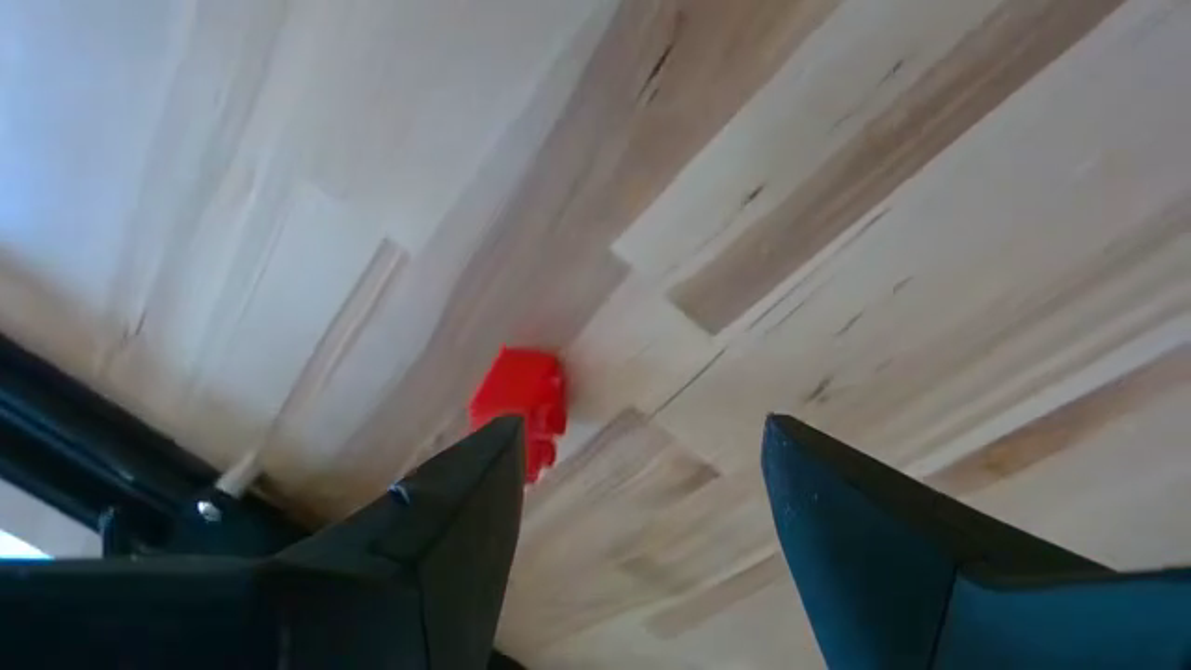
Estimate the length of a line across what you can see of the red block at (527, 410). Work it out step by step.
Actual span ≈ 3.2 cm
Edge pixels: (482, 384), (563, 431)
Span in the image = sqrt((563 - 482)^2 + (431 - 384)^2) = 94 px
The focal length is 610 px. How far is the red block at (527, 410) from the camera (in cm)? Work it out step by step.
Distance = focal length * actual span / span in the image = 610 * 3.2 / 94 = 20.8 cm
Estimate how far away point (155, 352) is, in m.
0.249
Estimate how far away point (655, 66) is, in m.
0.154
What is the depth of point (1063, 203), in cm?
15.2
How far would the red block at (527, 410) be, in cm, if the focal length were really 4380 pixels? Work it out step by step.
Distance = focal length * actual span / span in the image = 4380 * 3.2 / 94 = 149.1 cm
